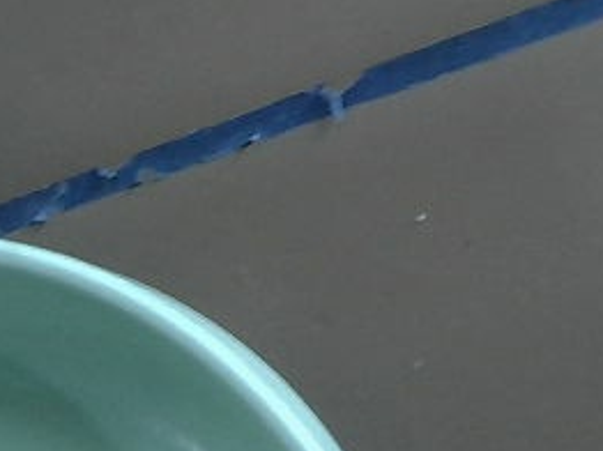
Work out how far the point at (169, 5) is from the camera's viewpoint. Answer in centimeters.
32.4 centimeters
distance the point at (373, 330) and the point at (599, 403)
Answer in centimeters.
6.7 centimeters
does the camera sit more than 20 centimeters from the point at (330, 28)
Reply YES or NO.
YES
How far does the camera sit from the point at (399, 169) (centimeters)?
31.1 centimeters
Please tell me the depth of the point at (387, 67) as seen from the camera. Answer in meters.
0.308 meters
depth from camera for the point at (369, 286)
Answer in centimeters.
31.8 centimeters
